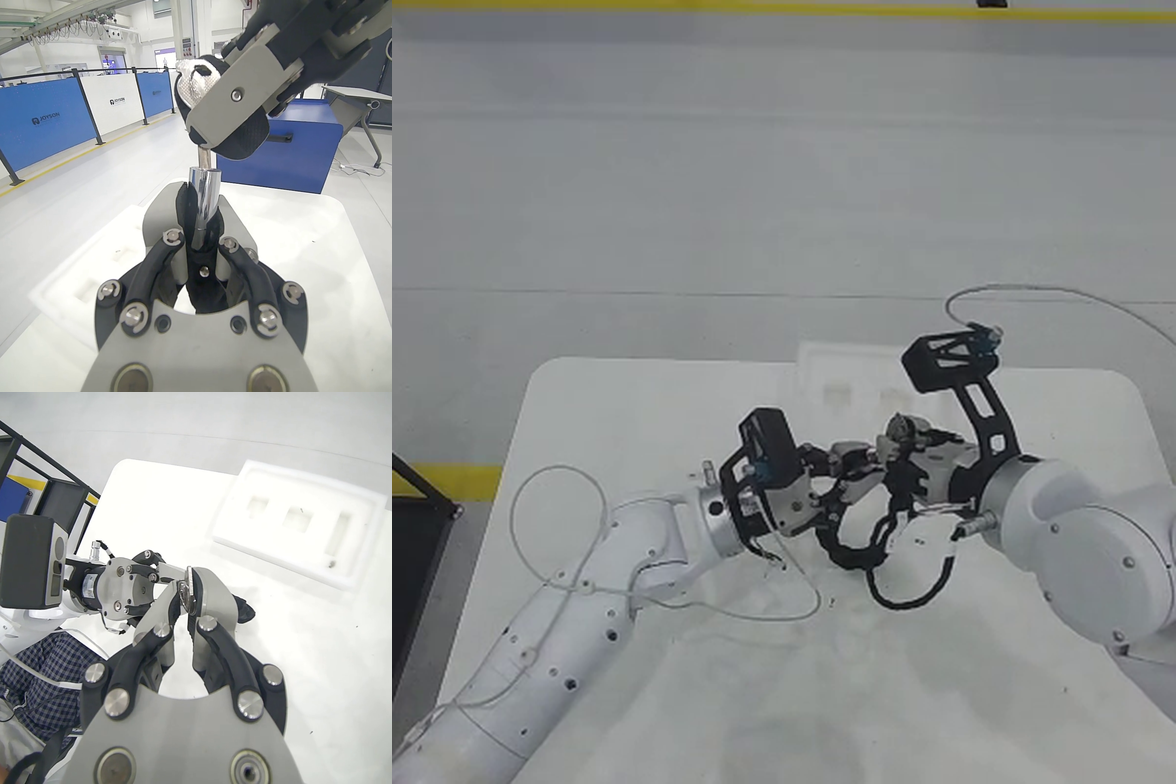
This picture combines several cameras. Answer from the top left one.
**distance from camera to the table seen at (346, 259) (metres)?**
0.363 m.

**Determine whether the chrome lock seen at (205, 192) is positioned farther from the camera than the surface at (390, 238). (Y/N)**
N.

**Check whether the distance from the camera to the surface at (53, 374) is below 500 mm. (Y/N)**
Y.

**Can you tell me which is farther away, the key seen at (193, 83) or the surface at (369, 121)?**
The surface at (369, 121).

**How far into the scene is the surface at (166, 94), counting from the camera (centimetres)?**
489.6 cm.

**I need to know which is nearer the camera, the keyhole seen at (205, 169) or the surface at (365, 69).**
The keyhole seen at (205, 169).

